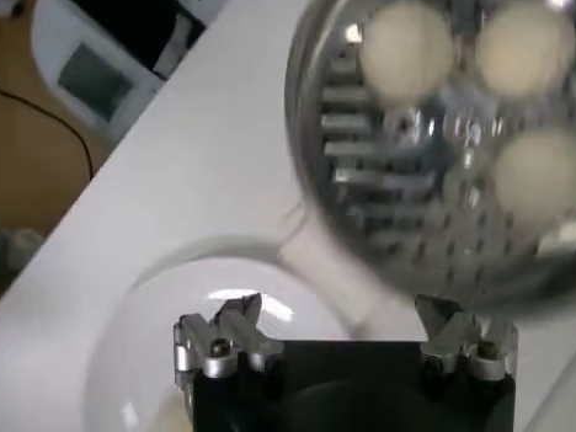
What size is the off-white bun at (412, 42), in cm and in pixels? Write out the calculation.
True size: about 7.5 cm
Opposite edges: (374, 90), (437, 12)
Size in pixels = sqrt((437 - 374)^2 + (90 - 12)^2) = 100 px
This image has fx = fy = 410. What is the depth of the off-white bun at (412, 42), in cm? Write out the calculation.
Distance = focal length * true size / size in pixels = 410 * 7.5 / 100 = 30.8 cm
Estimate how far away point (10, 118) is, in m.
1.270
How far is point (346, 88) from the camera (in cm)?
33.9
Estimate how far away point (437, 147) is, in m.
0.342
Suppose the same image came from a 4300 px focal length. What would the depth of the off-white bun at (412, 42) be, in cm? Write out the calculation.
Distance = focal length * true size / size in pixels = 4300 * 7.5 / 100 = 322.5 cm
